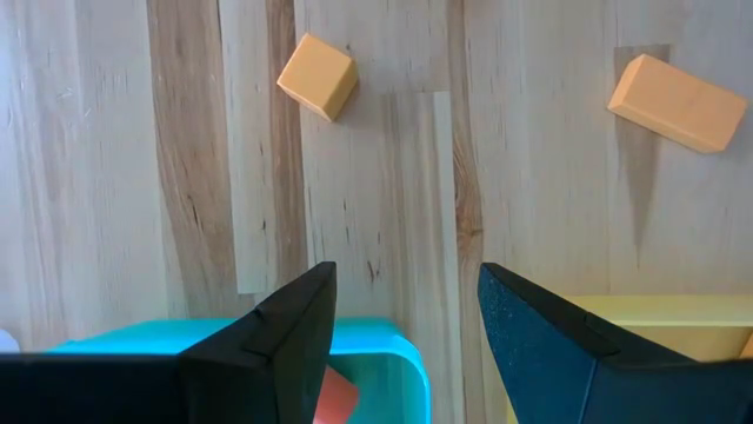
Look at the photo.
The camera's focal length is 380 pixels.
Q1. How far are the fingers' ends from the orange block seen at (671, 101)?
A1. Approximately 19.3 cm.

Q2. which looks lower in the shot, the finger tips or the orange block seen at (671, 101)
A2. The finger tips.

